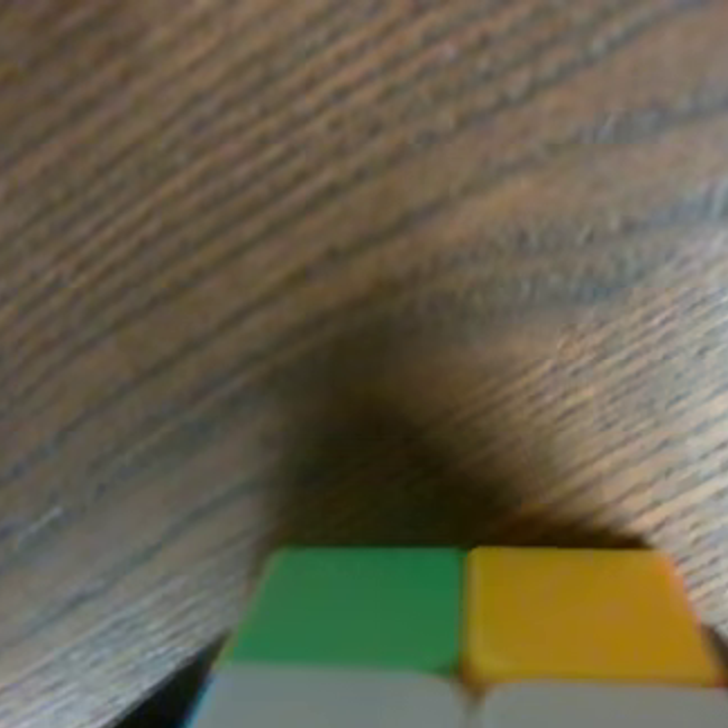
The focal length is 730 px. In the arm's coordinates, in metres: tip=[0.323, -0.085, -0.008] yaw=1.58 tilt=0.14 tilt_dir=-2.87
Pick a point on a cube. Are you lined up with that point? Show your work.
Cube: pixel (576, 614)
Where the gripper would land: (442, 650)
Offset right in the picture ≈ 0.015 m
Offset up in the picture ≈ 0.015 m
Picture right, in the arm's axes = (cos(yaw), sin(yaw)) = (cos(1.58), sin(1.58)) = (-0.009, 1.000)
Picture up, in the arm's axes = (-sin(yaw), cos(yaw)) = (-1.000, -0.009)
Move = offset right × picture right + offset up × picture up = 0.015 × (-0.009, 1.000) + 0.015 × (-1.000, -0.009) = (-0.015, 0.015) m
New position = tip + move = (0.323, -0.085) + (-0.015, 0.015) = (0.308, -0.070) m
Length of the move = √((-0.015)² + 0.015²) = 0.021 m
Lined up (within 0.02 m)? 0.021 ≥ 0.02, so no
